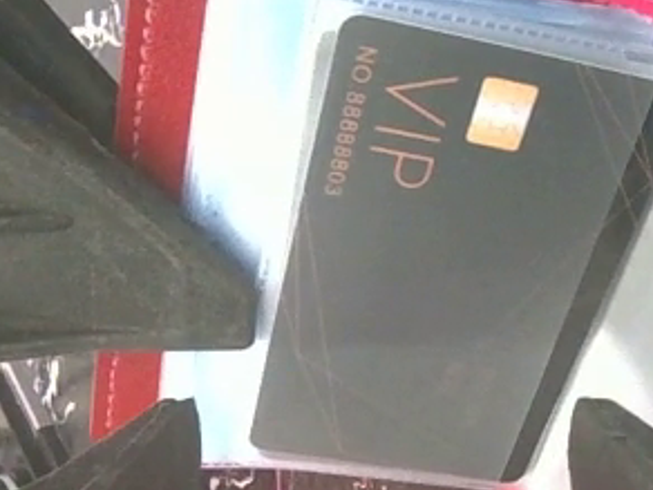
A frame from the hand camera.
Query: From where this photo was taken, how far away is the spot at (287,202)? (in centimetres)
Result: Looks like 15.1 cm.
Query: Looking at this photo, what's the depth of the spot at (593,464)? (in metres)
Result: 0.127 m from the camera.
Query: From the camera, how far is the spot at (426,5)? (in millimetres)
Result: Roughly 136 mm from the viewpoint.
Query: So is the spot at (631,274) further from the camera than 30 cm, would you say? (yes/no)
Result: No
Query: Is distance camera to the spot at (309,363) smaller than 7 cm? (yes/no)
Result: No
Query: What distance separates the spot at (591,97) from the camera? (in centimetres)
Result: That's 14.0 cm.
